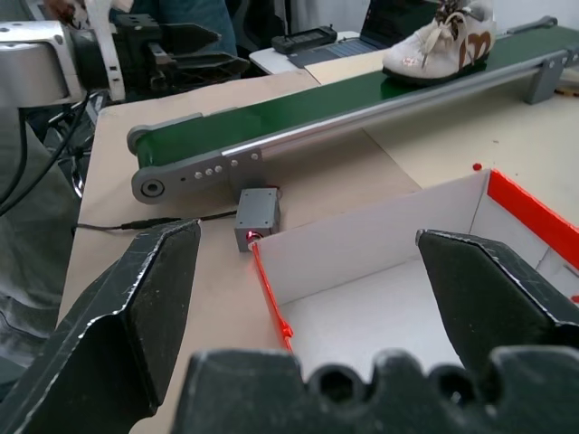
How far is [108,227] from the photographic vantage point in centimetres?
39.7

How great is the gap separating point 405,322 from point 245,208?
7.02 inches

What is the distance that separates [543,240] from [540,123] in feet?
1.019

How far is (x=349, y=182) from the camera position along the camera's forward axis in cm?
42.3

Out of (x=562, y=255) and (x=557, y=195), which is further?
(x=557, y=195)

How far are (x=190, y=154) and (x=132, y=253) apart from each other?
318mm

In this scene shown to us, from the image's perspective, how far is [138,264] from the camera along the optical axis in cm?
6.7

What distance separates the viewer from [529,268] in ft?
0.228

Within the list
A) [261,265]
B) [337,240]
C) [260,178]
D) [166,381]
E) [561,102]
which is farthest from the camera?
[561,102]

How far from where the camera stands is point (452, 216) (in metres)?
0.302

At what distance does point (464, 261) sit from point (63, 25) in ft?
1.081

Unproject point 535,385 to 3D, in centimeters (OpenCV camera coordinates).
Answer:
(3.3, 2.2, 4.7)

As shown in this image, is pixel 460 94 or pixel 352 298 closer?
pixel 352 298

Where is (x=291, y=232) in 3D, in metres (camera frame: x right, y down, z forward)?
(0.004, 0.011, 0.255)

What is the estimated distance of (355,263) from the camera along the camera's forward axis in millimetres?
302

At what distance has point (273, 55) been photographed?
1.075 metres

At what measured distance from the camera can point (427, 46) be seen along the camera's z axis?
0.425m

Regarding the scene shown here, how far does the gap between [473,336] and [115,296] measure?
0.243ft

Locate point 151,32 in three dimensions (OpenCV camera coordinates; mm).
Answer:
(-112, -155, 295)

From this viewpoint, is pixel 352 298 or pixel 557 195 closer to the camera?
pixel 352 298

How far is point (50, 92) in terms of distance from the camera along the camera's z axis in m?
0.280

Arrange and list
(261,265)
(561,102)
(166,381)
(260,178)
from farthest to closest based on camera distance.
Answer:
(561,102), (260,178), (261,265), (166,381)

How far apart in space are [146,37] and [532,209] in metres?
0.328
